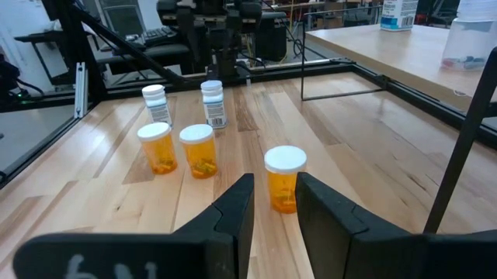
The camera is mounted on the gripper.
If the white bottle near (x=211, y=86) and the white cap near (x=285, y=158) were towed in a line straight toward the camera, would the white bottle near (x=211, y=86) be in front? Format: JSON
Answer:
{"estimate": "no"}
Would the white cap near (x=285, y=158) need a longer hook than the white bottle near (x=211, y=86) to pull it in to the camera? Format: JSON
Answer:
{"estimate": "no"}
